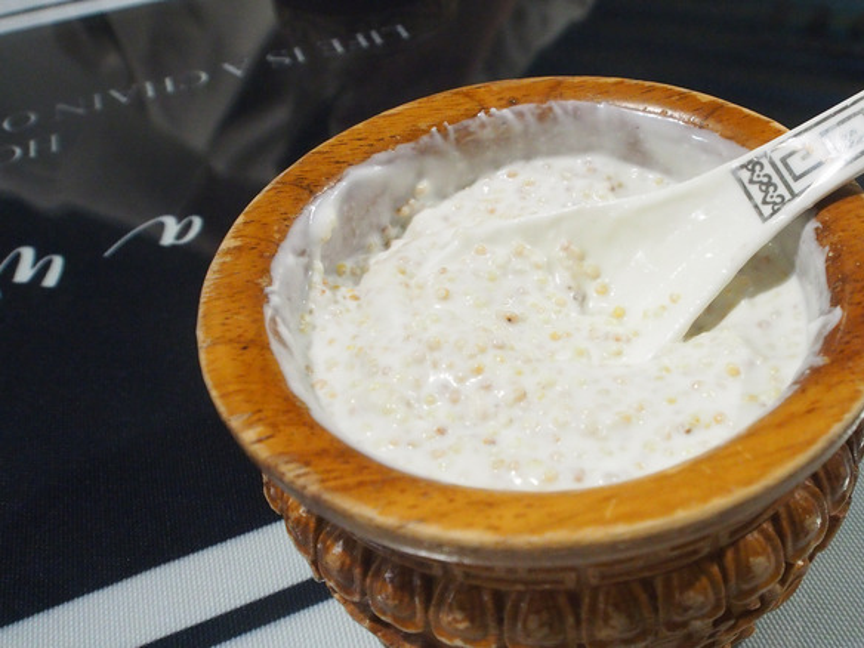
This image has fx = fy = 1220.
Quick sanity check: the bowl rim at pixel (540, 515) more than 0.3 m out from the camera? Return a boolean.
false
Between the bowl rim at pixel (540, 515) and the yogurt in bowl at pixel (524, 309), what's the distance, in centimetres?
6.6 cm
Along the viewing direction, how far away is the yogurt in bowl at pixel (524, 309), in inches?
9.2 in
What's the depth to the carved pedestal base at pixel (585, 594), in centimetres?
18.9 cm
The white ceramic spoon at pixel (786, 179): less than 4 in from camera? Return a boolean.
false
